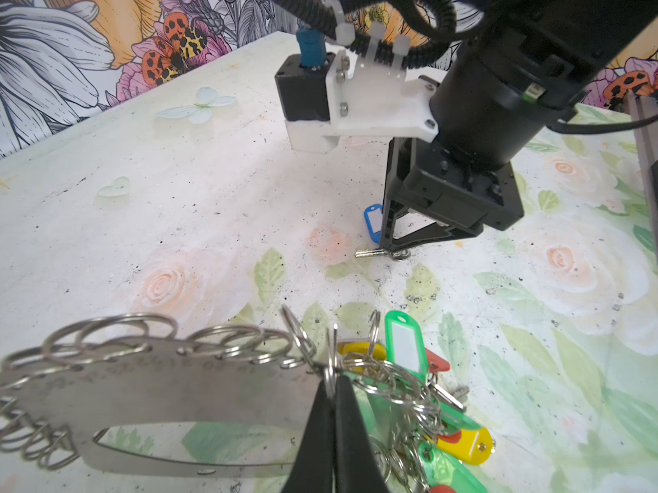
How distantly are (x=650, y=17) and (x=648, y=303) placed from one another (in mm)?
243

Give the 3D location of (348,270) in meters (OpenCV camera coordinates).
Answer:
(0.019, 0.020, 0.256)

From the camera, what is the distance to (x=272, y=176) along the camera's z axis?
0.336m

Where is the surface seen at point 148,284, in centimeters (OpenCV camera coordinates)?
(-15.9, 3.1, 25.0)

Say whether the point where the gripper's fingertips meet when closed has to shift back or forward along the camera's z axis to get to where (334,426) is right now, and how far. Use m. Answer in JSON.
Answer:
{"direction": "back", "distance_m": 0.023}

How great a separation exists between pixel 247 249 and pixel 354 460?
23.0 cm

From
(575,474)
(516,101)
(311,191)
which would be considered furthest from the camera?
(311,191)

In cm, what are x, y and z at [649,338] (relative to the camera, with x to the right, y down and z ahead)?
(25.6, 6.8, 21.6)

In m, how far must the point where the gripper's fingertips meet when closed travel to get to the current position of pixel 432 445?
0.104

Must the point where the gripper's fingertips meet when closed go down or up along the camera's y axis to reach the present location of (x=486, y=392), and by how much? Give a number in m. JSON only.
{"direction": "down", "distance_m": 0.049}

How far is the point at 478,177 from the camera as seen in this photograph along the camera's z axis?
151 millimetres

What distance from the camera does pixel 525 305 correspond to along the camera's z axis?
9.20 inches

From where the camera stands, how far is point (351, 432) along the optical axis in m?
0.070

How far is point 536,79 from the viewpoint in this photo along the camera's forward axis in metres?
0.114

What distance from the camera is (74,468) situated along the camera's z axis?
17.6 cm

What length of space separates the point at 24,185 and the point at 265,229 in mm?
296

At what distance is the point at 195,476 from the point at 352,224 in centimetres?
21.7

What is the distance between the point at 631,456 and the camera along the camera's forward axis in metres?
0.174

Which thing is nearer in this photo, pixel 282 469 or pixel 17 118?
pixel 282 469

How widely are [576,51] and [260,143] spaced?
1.104 feet

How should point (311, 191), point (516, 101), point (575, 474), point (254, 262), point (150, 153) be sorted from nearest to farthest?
point (516, 101), point (575, 474), point (254, 262), point (311, 191), point (150, 153)

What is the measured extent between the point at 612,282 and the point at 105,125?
0.633 meters

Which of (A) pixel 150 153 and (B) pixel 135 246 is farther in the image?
(A) pixel 150 153

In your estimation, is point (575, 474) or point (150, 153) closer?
point (575, 474)

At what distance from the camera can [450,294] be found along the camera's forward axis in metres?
0.241

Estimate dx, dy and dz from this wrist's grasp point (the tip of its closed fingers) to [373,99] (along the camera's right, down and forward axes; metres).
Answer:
(0.024, -0.128, 0.062)

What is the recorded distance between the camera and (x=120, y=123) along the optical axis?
40.7cm
